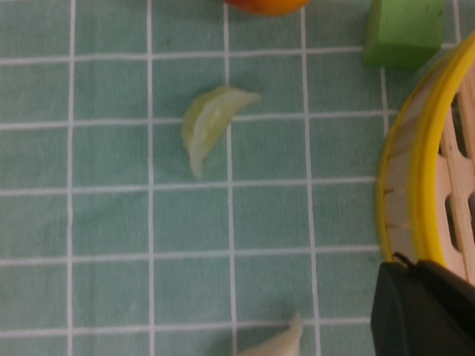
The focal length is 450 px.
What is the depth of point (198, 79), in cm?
27.5
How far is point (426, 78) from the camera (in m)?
0.248
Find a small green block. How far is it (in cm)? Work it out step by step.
Location: (402, 29)
Edge pixels: (366, 32), (442, 36)
Size in pixels = √((442 - 366)² + (36 - 32)²) = 76 px
Actual size ≈ 4.2 cm
Depth = focal length · actual size / size in pixels = 450 · 4.2 / 76 = 24.9 cm
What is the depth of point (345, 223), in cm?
26.3
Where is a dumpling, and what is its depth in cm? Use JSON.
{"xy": [211, 123], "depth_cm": 26.9}
